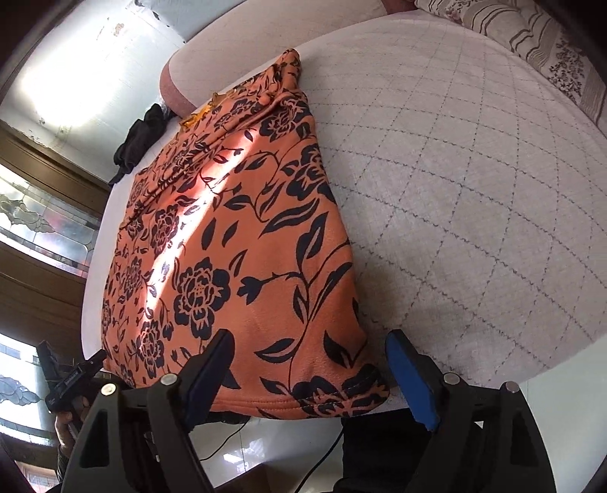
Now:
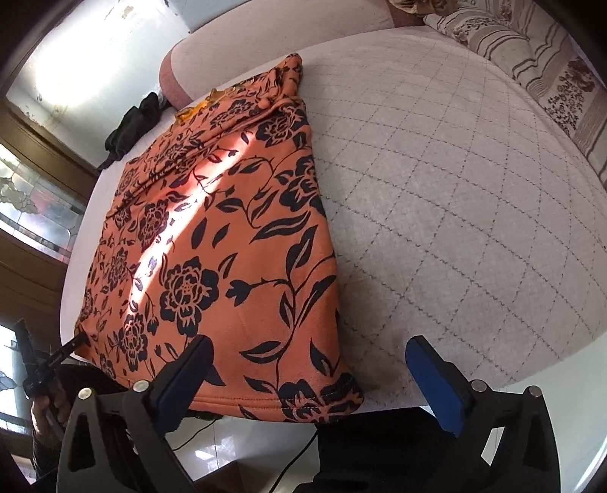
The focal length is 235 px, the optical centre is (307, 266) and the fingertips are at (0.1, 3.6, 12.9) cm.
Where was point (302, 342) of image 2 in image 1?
[317, 337]
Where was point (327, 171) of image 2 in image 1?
[335, 158]
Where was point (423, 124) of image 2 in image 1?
[428, 102]
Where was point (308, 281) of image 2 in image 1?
[321, 272]
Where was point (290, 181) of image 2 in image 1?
[296, 171]
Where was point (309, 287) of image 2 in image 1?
[323, 278]
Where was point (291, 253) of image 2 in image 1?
[301, 243]
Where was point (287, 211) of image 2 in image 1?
[294, 201]
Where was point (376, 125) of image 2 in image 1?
[380, 108]
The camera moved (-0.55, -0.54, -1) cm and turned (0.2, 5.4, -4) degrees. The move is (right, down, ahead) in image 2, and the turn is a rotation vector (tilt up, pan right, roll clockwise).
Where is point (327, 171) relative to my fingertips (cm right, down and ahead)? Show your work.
Match in image 1: (335, 158)
Lens distortion: too large to triangulate
Depth: about 18.5 cm
Right of the camera: about 1.7 cm
Down from the camera: about -7.9 cm
Offset = (right, down, depth) - fingertips = (1.7, -7.9, 18.5) - (0.1, 3.6, 12.9) = (1.6, -11.5, 5.6) cm
Would the fingertips close on that exact spot? no
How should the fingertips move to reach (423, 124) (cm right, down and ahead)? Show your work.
Match in image 1: (428, 102)
Lens distortion: too large to triangulate
Depth: about 16.8 cm
Right of the camera: about 10.7 cm
Down from the camera: about -13.1 cm
Offset = (right, down, depth) - fingertips = (10.7, -13.1, 16.8) - (0.1, 3.6, 12.9) = (10.6, -16.7, 3.9) cm
Would the fingertips close on that exact spot? no
